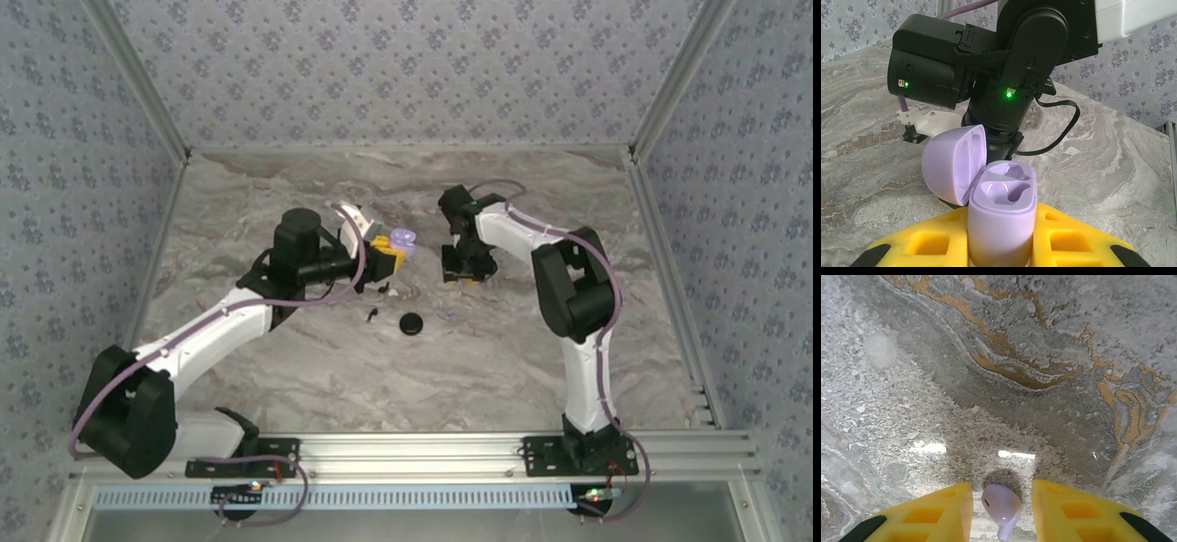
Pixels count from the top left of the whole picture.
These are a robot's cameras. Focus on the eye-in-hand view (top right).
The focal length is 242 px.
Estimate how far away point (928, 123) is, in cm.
24.6
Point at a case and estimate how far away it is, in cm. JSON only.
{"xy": [1002, 208], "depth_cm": 6.2}
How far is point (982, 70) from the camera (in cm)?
17.9
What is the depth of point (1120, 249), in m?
0.06
